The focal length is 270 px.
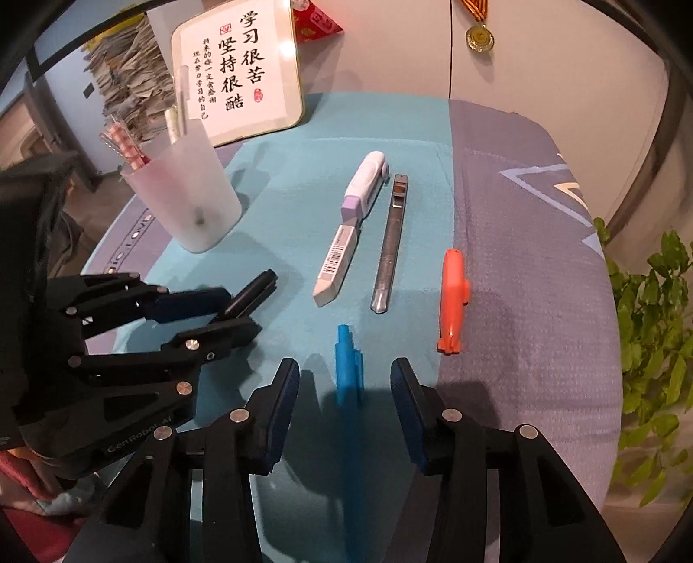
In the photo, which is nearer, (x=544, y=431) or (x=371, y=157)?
(x=544, y=431)

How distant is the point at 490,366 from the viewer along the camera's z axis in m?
0.131

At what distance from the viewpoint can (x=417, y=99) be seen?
0.315 metres

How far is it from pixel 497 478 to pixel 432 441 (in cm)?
8.2

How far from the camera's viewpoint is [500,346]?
13.6cm

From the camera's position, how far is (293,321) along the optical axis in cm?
16.2

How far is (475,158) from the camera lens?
0.733ft

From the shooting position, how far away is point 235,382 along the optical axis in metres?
0.146

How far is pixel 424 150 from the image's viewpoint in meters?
0.236

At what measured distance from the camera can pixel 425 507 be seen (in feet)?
0.327

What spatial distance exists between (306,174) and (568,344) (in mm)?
260

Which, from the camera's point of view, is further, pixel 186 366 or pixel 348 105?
pixel 348 105

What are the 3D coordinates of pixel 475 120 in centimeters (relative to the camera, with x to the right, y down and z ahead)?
(17.8, -23.7, 27.1)

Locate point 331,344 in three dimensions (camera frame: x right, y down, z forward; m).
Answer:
(-0.007, 0.028, 0.152)

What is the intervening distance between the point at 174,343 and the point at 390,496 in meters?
0.133

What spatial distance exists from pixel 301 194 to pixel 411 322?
147mm

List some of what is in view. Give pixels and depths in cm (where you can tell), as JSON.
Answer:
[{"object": "grey metal knife", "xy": [390, 246], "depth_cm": 17.7}, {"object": "orange marker", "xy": [452, 298], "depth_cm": 14.5}, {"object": "plant", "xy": [649, 303]}, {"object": "cup", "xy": [190, 195], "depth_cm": 16.4}, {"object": "blue pen", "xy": [347, 364], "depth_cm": 13.6}, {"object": "framed sign", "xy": [238, 65]}]

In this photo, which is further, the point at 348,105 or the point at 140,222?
the point at 348,105
